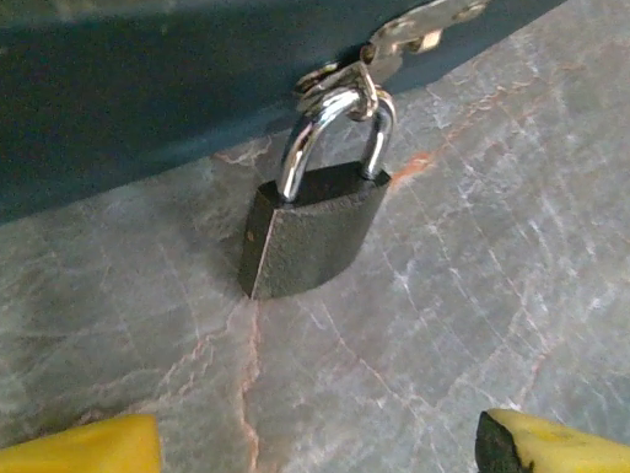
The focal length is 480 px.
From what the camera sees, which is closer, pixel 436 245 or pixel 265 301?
pixel 265 301

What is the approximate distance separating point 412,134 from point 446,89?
0.025 meters

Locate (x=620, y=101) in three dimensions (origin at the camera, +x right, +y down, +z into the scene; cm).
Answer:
(14.1, -6.2, 22.5)

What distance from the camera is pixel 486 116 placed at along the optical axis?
6.82 inches

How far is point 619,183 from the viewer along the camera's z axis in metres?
0.213

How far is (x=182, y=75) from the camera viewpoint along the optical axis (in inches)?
2.08

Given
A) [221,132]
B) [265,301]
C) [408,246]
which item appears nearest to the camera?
[221,132]

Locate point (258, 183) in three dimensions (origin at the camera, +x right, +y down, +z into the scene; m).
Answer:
(-0.014, -0.013, 0.122)

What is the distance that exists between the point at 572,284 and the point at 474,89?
0.271 feet

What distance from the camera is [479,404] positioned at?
149 mm

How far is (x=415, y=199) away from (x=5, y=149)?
0.116m

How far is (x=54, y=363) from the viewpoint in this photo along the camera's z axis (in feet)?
0.304

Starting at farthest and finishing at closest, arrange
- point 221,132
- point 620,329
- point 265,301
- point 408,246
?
point 620,329, point 408,246, point 265,301, point 221,132

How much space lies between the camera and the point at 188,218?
111 mm

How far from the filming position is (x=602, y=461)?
0.069 meters

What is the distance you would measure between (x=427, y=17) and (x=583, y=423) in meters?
0.167

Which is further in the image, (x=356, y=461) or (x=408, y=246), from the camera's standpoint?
(x=408, y=246)

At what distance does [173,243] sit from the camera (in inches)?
4.28

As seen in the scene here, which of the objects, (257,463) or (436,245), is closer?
(257,463)

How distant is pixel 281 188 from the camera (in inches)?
3.60

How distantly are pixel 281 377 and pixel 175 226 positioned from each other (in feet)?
0.145

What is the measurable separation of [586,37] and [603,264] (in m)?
0.102

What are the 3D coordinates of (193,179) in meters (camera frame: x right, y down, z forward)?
(-0.029, -0.013, 0.114)
